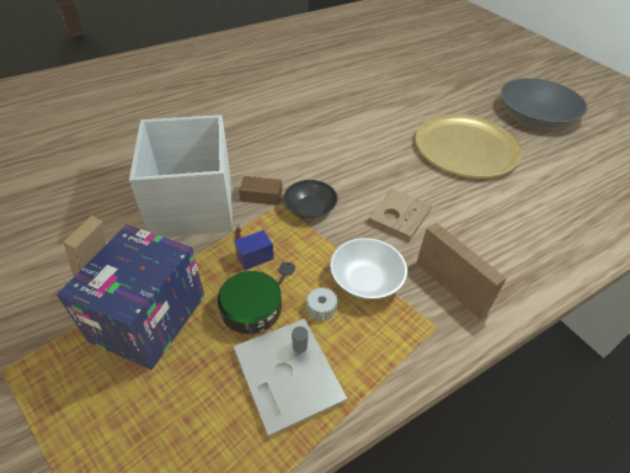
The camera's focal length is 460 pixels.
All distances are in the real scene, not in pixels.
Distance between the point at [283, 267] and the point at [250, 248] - 58 mm
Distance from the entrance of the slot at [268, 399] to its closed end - 7 mm
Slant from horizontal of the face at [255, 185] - 1°
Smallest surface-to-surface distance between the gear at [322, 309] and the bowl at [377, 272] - 12 mm
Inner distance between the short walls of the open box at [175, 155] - 139 mm
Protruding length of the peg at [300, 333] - 30 mm
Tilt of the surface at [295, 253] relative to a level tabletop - 0°
